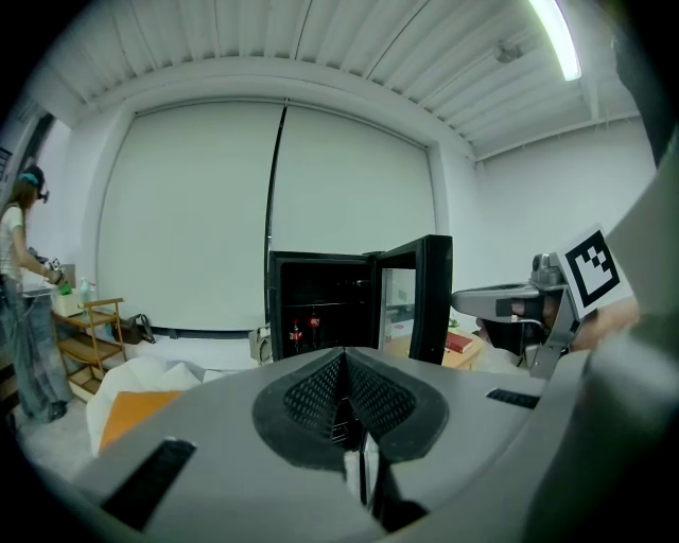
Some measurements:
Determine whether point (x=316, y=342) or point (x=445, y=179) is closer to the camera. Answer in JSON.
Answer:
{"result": "point (x=316, y=342)"}
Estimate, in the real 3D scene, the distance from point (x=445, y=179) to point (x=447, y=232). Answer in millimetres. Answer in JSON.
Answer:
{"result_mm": 629}
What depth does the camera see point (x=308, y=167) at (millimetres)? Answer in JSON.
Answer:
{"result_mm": 1192}
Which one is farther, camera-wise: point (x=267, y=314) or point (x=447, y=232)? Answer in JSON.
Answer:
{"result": "point (x=447, y=232)"}
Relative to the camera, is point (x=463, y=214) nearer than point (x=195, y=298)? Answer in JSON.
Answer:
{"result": false}
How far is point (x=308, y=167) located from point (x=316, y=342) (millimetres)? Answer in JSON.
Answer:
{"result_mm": 1306}
